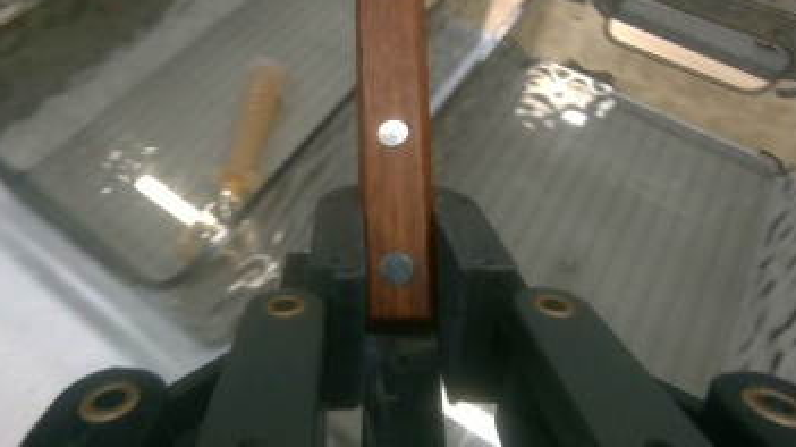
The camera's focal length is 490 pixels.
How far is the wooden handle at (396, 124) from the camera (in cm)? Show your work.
Actual size ≈ 1.3 cm
Opposite edges: (360, 125), (428, 124)
Apparent size = √((428 - 360)² + (125 - 124)²) = 68 px
Depth = focal length × actual size / apparent size = 490 × 1.3 / 68 = 9.4 cm
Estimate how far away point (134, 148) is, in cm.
26.9
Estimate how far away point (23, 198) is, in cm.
25.2
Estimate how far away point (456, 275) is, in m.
0.075
